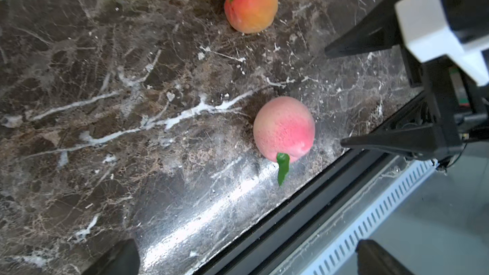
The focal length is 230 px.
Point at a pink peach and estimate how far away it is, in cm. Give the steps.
Position in the image: (283, 125)
Endpoints: (253, 129), (314, 129)
Size in the image = 314 − 253 = 61 px
Actual size ≈ 7.1 cm
Depth = focal length × actual size ÷ size in the image = 230 × 7.1 ÷ 61 = 26.8 cm
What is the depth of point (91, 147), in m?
0.25
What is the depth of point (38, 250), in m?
0.23
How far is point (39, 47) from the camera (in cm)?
23.5
